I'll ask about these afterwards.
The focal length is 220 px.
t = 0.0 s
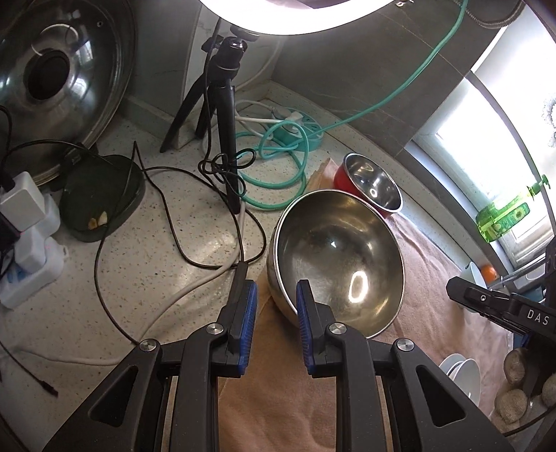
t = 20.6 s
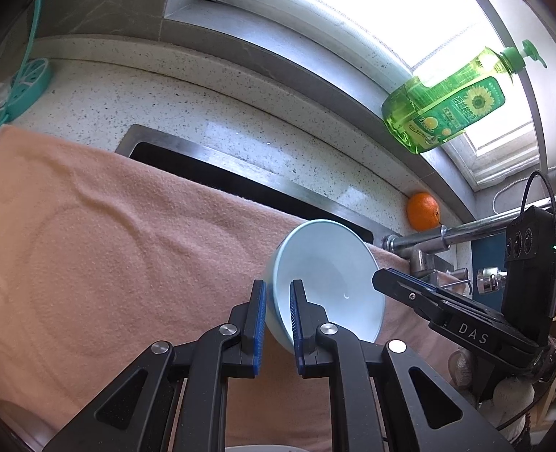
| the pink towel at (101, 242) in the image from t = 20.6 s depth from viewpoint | 13.4 centimeters |
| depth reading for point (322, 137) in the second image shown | 31.1 centimeters |
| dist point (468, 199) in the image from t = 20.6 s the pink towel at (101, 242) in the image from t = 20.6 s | 67.9 centimeters |
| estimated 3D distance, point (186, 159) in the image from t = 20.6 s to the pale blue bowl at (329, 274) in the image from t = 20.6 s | 18.4 centimeters |
